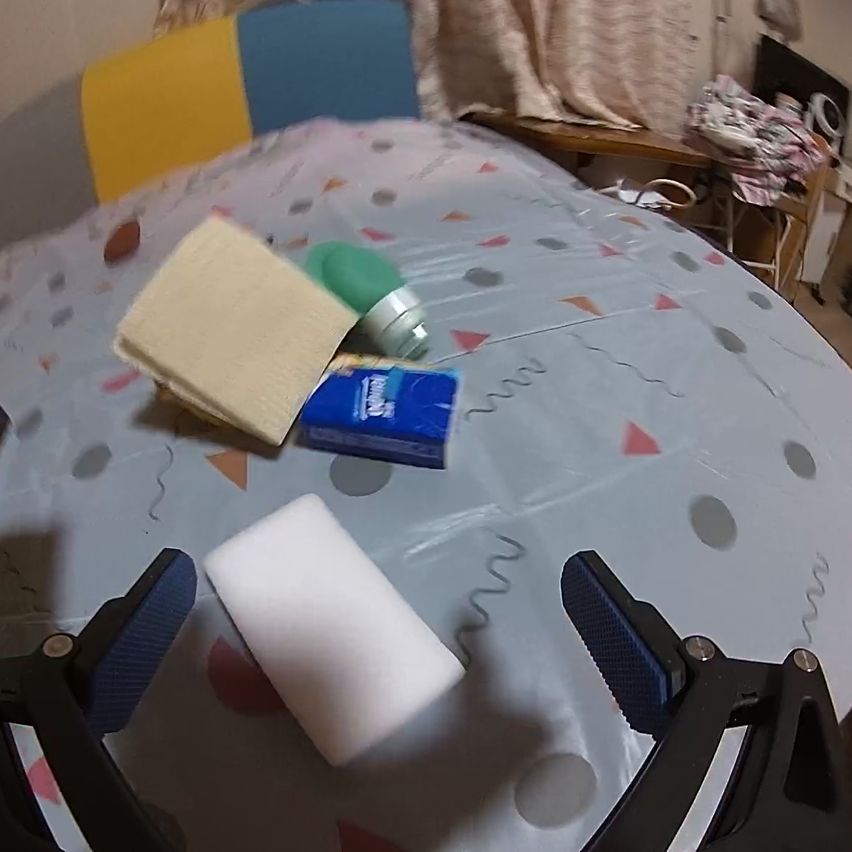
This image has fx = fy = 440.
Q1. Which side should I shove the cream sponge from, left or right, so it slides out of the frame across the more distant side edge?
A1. left

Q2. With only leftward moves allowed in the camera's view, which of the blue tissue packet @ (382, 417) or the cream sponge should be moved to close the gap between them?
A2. the blue tissue packet

